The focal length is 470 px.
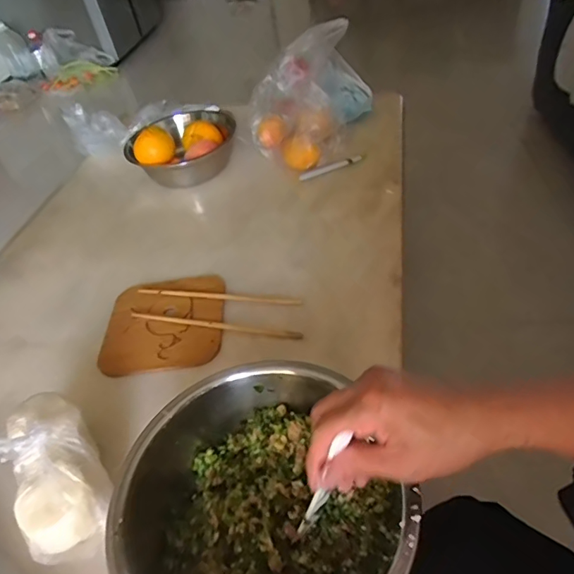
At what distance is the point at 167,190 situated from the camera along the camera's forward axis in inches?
36.26

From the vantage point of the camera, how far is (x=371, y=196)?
77.7 cm

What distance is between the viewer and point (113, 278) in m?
0.756

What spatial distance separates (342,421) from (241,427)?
0.196m

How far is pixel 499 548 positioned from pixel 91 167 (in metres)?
0.985

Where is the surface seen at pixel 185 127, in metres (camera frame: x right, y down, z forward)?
(-0.204, -0.322, 0.943)

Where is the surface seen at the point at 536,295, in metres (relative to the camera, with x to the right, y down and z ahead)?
(0.558, 0.020, 1.043)

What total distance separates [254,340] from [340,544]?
27.1cm

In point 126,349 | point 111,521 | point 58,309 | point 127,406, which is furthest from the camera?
point 58,309

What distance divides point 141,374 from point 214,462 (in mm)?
190

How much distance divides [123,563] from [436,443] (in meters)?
0.234

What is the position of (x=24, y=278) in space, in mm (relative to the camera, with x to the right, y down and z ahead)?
(-440, -15, 783)

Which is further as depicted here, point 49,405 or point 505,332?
point 505,332

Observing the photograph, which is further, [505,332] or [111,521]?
[505,332]

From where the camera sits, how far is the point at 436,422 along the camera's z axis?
0.277 m

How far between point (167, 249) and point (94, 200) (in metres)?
0.249

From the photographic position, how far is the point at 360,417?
0.943 feet

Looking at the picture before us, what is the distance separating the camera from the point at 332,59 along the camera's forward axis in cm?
90.1

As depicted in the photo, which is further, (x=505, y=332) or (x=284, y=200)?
(x=505, y=332)

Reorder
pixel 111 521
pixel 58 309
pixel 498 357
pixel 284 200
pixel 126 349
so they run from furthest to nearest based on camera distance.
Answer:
pixel 498 357 → pixel 284 200 → pixel 58 309 → pixel 126 349 → pixel 111 521

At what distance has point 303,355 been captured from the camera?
1.874 feet

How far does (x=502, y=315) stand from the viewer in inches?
41.19

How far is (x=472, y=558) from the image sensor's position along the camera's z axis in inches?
15.15
